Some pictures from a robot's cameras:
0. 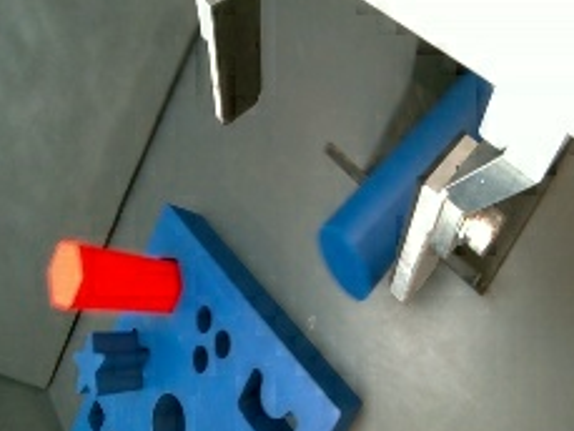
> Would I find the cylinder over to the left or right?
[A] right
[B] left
B
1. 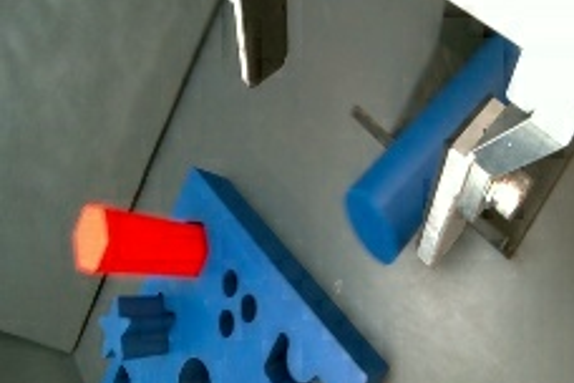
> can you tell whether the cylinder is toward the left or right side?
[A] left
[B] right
A
